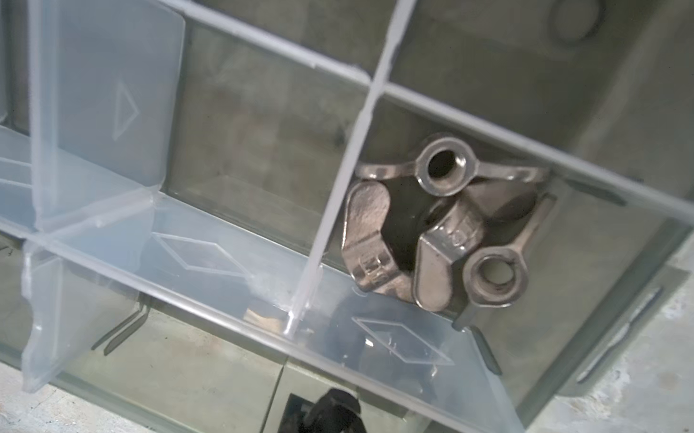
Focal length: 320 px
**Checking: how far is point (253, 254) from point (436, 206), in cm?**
6.9 centimeters

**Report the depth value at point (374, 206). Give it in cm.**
11.2 centimeters

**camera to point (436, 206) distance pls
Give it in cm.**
11.8 centimeters

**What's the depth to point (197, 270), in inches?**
3.7 inches

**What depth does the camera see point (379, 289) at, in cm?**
12.2 centimeters

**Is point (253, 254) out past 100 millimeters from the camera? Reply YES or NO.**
YES

